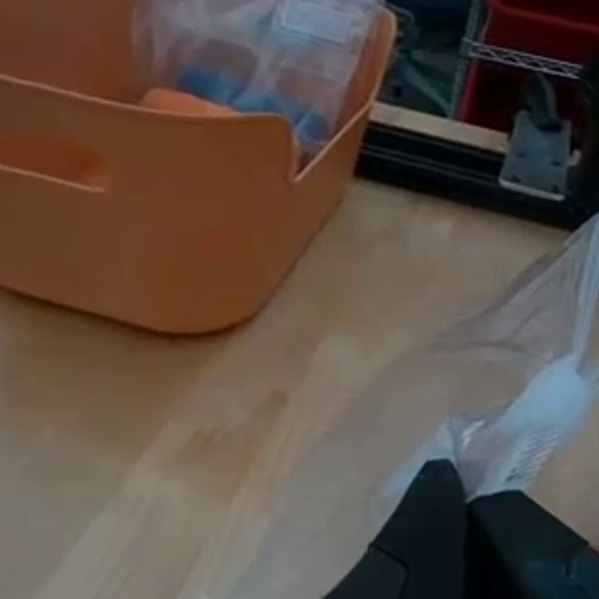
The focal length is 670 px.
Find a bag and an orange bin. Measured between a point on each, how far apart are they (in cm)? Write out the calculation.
Bag: at (261, 54), depth ≈ 44.2 cm
Orange bin: at (141, 213), depth ≈ 27.9 cm
Gap across the image ≈ 14.7 cm
Depth gap = 44.2 − 27.9 = 16.3 cm
Distance = √(gap across the image² + depth gap²) = √(14.7² + 16.3²) = 21.9 cm
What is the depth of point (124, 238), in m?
0.290
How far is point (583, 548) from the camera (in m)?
0.074
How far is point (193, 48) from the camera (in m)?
0.448
